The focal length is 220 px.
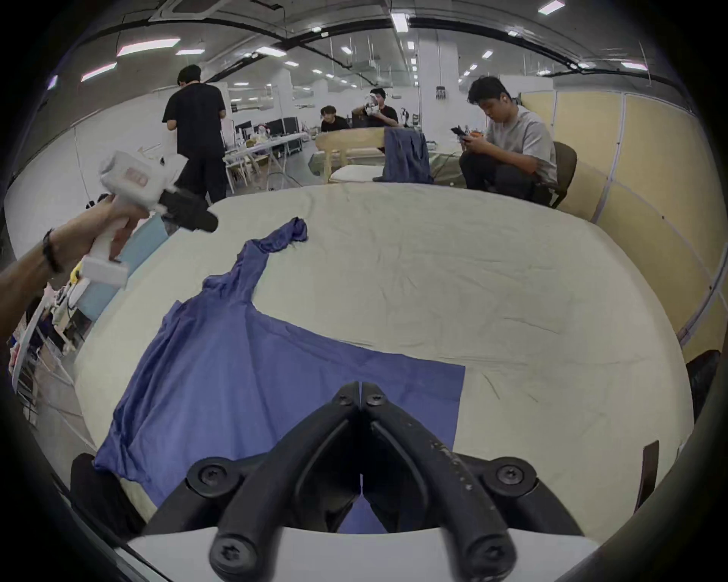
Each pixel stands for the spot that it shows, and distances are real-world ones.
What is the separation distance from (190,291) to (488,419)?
2.036ft

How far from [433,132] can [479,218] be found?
6.00m

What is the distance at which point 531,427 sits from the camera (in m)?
0.17

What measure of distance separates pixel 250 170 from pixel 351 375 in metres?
4.73

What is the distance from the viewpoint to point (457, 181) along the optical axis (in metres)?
1.52

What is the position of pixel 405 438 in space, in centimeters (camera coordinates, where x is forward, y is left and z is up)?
(6.2, -1.4, -5.0)

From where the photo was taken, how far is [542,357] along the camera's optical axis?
23.7 centimetres

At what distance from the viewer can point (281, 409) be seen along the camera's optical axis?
0.748 ft

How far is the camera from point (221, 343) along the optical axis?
0.994 ft

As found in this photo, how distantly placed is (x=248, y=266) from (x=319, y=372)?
0.965ft

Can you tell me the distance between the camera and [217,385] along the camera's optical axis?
0.25 m

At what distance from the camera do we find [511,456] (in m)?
0.16

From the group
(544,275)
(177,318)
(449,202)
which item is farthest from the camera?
(449,202)

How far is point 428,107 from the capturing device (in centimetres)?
413.9

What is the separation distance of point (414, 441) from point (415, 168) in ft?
3.43

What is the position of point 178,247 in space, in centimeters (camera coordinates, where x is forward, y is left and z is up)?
(59.9, 69.8, 16.4)

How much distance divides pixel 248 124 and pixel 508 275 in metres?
7.47

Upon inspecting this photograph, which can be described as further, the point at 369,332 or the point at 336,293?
the point at 336,293

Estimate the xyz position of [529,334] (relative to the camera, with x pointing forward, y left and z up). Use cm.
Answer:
(27.0, -25.9, -6.6)

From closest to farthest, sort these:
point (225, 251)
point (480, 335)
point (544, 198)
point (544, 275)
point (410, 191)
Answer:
point (480, 335) → point (544, 275) → point (225, 251) → point (410, 191) → point (544, 198)

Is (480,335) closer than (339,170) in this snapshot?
Yes

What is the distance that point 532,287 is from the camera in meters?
0.34

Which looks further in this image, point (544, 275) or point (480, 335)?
point (544, 275)
